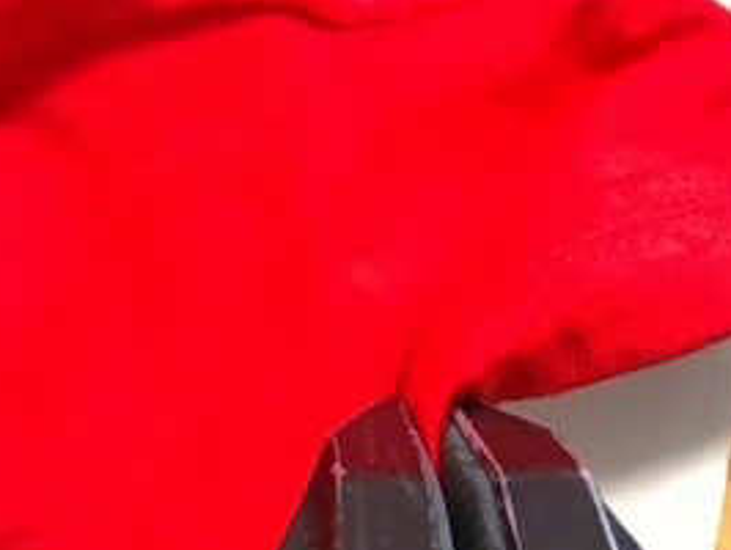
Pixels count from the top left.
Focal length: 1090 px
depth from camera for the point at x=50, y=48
It's about 114 mm away.
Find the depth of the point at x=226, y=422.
Its depth is about 103 mm.
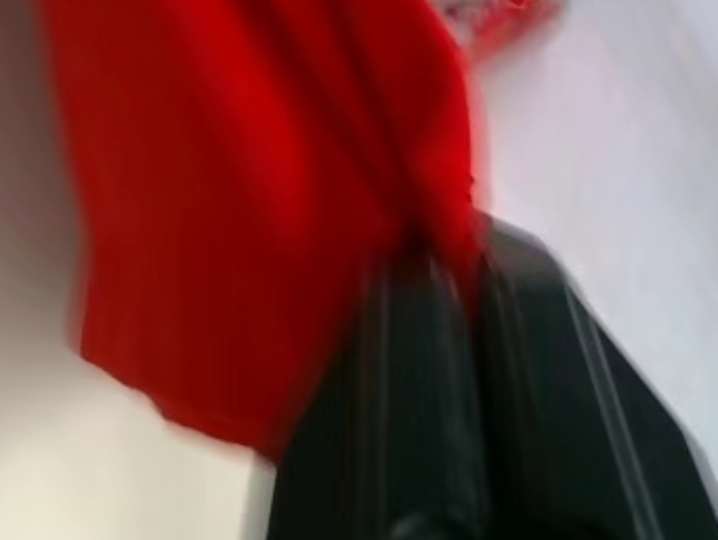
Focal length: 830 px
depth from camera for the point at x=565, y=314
It's about 71 mm away.
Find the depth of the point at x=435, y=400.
Its depth is about 64 mm.
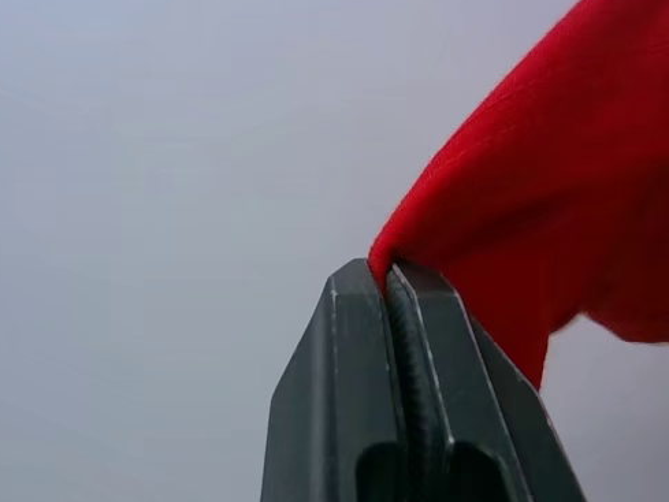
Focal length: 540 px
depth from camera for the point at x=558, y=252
It's about 110 mm away.
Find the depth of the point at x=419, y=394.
Its depth is about 68 mm.
